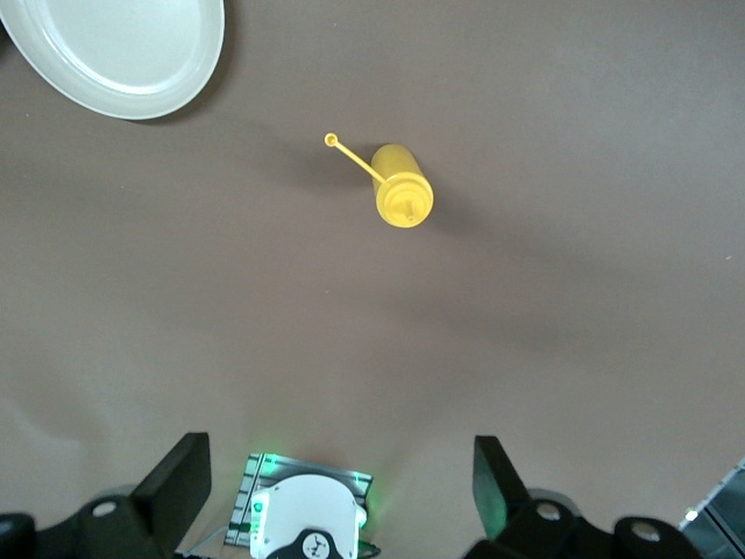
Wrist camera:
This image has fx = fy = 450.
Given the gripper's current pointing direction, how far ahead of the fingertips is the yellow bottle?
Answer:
8.3 inches
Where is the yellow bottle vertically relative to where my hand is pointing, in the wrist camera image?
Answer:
Up by 4.1 inches
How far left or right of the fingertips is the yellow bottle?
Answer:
Right by 1.4 inches
